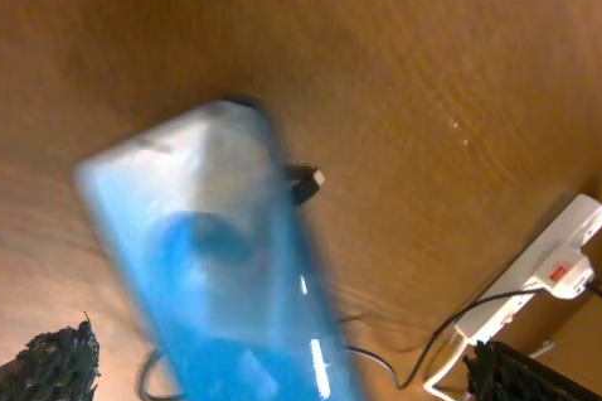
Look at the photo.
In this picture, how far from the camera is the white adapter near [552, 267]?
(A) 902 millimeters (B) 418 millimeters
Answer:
(B)
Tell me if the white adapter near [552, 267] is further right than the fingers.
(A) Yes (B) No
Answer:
(A)
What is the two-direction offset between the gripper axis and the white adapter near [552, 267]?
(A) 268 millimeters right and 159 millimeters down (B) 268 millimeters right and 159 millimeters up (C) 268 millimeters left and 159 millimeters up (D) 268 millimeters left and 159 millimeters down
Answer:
(A)
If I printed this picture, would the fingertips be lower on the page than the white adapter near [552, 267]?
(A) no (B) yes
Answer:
(B)
